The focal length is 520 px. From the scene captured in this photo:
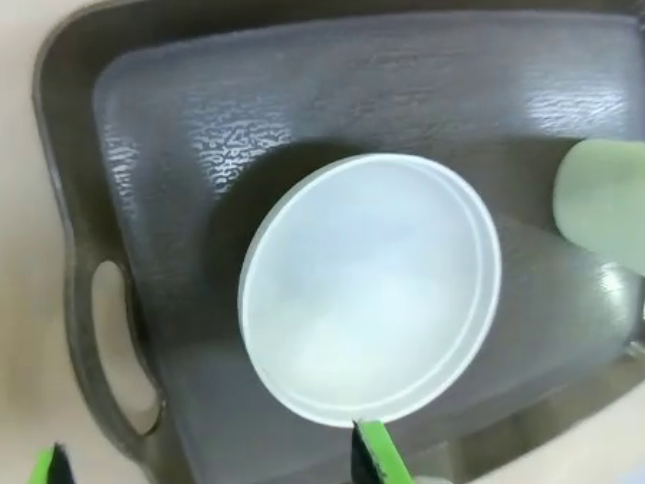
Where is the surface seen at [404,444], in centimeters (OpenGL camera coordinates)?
(5.2, -12.3, -30.1)

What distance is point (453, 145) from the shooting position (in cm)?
26.2

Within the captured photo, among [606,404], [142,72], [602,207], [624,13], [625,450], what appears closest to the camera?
[142,72]

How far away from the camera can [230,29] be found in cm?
20.9

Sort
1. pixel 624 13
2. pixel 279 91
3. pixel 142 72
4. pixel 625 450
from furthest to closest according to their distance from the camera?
1. pixel 625 450
2. pixel 624 13
3. pixel 279 91
4. pixel 142 72

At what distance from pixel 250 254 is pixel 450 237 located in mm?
96

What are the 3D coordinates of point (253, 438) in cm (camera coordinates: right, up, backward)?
(-3.5, -10.5, -26.3)

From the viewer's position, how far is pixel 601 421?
38.8 centimetres

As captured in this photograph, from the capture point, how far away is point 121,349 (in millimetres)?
229

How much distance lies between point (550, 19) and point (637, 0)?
78 millimetres

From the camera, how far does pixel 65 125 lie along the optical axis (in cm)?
18.2

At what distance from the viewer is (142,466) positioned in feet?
0.714

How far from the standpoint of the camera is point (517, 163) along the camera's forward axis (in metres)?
0.280

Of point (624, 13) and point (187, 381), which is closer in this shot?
point (187, 381)

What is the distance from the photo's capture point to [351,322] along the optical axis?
0.249m

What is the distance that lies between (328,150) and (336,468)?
183 mm

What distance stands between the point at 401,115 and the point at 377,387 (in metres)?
0.129

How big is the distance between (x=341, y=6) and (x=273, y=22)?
1.24 inches

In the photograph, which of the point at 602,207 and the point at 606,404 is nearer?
the point at 602,207

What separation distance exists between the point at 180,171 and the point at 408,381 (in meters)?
0.138

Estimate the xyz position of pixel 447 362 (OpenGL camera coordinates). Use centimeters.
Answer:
(5.8, -5.4, -23.0)

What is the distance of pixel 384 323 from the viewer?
0.813ft

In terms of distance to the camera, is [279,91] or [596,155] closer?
[279,91]
